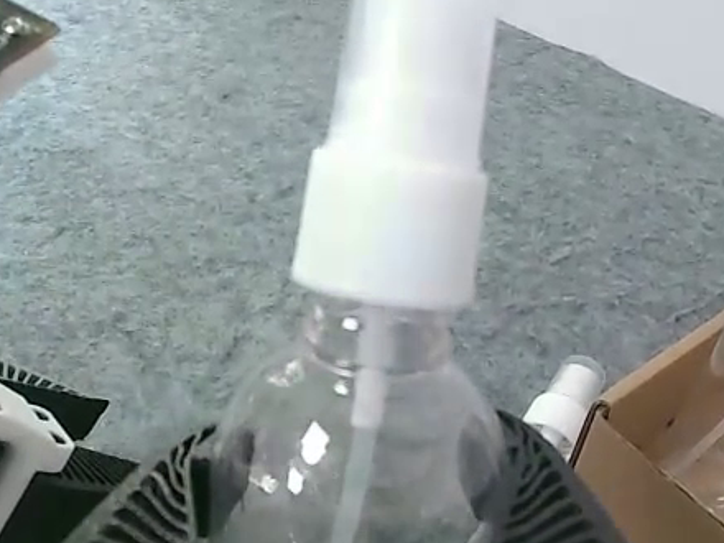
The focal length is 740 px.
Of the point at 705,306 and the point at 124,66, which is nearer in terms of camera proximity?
the point at 705,306

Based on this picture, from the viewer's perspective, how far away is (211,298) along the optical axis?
0.376 m

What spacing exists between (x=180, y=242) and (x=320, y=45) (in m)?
0.245

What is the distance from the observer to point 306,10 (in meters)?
0.624

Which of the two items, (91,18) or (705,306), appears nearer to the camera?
(705,306)

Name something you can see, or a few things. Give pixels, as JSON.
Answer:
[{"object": "capped bottle", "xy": [359, 382]}]

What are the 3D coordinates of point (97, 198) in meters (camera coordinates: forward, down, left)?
(0.425, -0.041, 0.149)

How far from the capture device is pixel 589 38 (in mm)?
622

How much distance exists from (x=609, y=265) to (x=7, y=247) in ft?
1.066

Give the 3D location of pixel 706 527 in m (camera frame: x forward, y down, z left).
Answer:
(0.247, 0.086, -0.116)

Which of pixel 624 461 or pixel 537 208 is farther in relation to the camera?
pixel 537 208

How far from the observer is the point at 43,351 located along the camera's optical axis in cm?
34.8

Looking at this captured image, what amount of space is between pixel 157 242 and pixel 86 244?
3.6 centimetres

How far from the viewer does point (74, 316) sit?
0.365m

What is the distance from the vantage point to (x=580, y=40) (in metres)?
0.629

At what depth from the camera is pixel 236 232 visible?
414mm

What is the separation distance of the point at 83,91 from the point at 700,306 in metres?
0.413

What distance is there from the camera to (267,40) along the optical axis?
1.903ft
